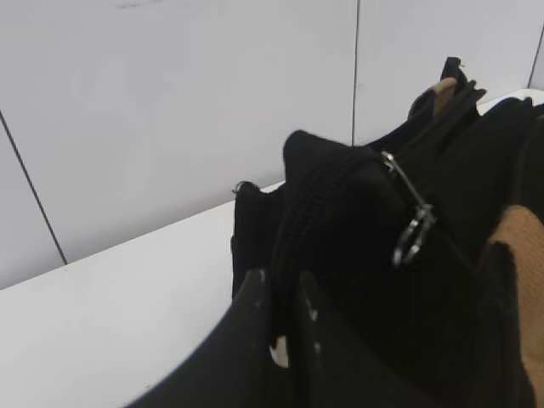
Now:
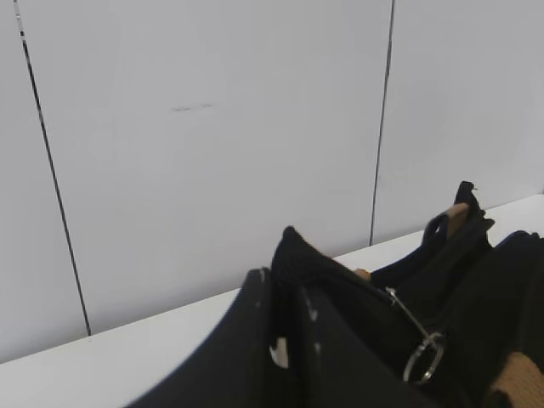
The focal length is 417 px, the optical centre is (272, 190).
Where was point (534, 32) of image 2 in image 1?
out of view
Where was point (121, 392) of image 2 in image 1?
[103, 315]
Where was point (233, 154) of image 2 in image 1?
[194, 57]
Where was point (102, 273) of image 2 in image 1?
[66, 199]
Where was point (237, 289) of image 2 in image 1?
[216, 208]
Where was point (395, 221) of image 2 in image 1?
[377, 127]
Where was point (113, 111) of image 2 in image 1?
[45, 9]
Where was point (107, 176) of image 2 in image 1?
[52, 89]
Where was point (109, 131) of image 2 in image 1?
[44, 34]
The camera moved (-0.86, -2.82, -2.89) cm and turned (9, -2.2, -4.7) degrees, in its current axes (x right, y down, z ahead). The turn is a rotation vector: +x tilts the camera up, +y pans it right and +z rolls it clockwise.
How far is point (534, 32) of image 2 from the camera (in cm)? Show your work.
Same point in image 1: out of view, so can't triangulate
Estimated depth: about 58.3 cm
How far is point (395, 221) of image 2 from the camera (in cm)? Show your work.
Same point in image 1: (377, 127)
Lens distortion: small
With the camera's turn undone = (377, 127) rotated by (-9, 2.2, 4.7) degrees = (395, 202)
Disparity in y = 202 - 221 = -19 px
Pixels from centre = 202 - 190 = 12 px
Depth = (focal length * move down - pixels from centre * move ahead) / disparity = (417 * (-2.82) - 12 * (-2.89)) / (-19) = (-1175.94 - (-34.68)) / (-19) = -1141.26 / (-19) = 60.1 cm
